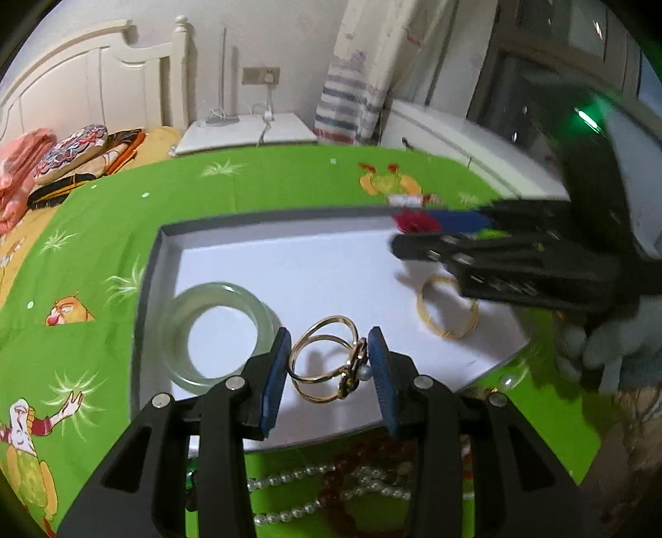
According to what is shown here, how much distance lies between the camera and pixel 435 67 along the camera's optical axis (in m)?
0.636

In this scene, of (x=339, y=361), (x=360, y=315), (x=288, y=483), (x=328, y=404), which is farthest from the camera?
(x=360, y=315)

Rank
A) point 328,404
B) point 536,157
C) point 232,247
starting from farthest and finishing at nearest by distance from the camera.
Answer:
point 536,157, point 232,247, point 328,404

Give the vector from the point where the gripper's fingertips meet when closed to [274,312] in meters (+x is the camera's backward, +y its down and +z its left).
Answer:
(-0.046, -0.006, 0.039)

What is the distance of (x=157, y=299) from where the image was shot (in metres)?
0.153

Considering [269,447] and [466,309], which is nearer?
[269,447]

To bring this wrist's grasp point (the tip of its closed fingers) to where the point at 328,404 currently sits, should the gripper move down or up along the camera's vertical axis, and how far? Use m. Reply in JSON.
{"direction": "down", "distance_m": 0.045}

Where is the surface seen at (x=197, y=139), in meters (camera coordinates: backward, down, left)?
(-0.773, -0.499, 0.498)

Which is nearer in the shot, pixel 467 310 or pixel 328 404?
pixel 328 404

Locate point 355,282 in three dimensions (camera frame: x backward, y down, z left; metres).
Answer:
(-0.206, 0.008, -0.020)

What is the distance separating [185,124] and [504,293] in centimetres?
131.8

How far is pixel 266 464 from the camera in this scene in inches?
4.35

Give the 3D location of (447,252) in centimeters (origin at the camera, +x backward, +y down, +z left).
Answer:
(-12.3, -1.0, -6.1)

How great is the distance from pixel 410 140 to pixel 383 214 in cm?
57.8

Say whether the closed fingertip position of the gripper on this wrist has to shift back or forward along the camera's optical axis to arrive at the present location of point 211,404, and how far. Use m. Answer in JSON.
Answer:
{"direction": "back", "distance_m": 0.067}

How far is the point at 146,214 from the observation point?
230 mm

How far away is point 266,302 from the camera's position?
18.1 centimetres

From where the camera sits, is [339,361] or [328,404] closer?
[328,404]

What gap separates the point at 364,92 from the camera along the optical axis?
766mm

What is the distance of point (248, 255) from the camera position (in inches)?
8.15

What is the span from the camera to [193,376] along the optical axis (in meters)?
0.127

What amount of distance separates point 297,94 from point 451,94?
0.720 m

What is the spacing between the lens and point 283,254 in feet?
0.703

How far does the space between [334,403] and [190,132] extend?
43.94 inches

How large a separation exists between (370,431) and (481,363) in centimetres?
11.2

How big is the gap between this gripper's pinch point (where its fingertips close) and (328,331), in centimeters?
4.4
